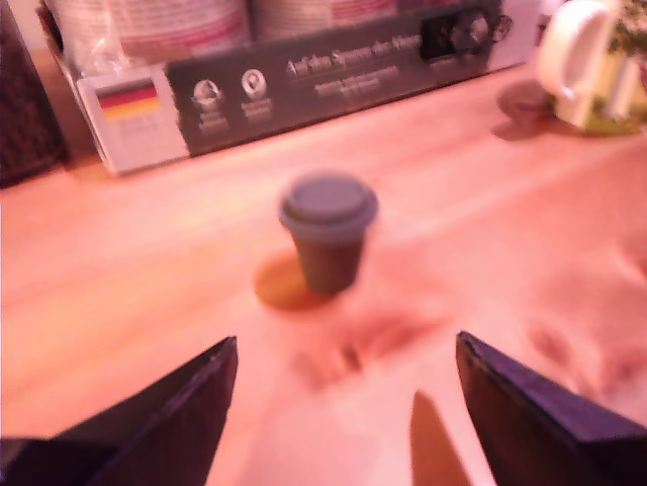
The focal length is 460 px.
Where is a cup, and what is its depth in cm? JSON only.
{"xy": [329, 208], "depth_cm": 14.9}
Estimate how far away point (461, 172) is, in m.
0.235
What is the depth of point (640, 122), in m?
0.252
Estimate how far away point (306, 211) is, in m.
0.148
